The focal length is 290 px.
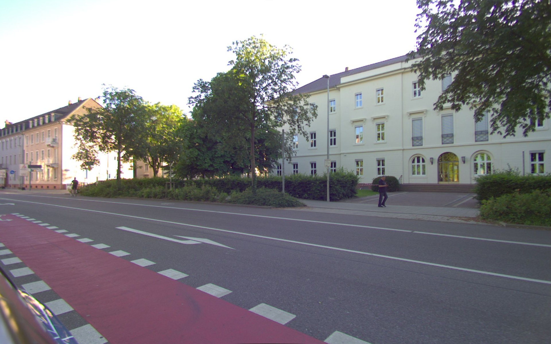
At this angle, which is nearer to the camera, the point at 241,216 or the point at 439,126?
the point at 241,216

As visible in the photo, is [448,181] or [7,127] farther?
[7,127]

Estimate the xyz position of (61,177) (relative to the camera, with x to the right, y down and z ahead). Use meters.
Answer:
(-35.12, 1.13, 47.99)

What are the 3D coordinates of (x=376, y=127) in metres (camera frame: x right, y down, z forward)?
(12.38, -4.92, 33.61)

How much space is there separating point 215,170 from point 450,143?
78.4 feet

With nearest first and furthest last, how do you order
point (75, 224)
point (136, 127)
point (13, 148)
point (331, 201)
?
point (75, 224) < point (331, 201) < point (136, 127) < point (13, 148)

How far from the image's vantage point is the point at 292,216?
12.1 m

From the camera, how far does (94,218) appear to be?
11.3m

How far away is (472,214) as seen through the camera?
1241 cm

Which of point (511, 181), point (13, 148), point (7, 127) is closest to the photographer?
point (511, 181)

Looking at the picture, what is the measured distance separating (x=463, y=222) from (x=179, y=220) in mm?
10201

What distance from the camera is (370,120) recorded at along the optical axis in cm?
3387

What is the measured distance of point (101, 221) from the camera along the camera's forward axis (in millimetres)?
10220

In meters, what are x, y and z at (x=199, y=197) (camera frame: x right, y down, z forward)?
(-5.00, 1.78, 20.07)

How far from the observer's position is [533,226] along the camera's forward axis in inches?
347

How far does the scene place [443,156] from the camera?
2930 centimetres

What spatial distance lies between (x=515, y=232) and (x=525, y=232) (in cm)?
24

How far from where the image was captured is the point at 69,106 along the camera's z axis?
195 feet

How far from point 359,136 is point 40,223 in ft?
104

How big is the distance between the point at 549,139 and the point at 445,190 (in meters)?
8.65

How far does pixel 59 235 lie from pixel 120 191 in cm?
2113

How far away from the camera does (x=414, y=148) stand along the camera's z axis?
30684mm

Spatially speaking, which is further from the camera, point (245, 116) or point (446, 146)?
point (446, 146)
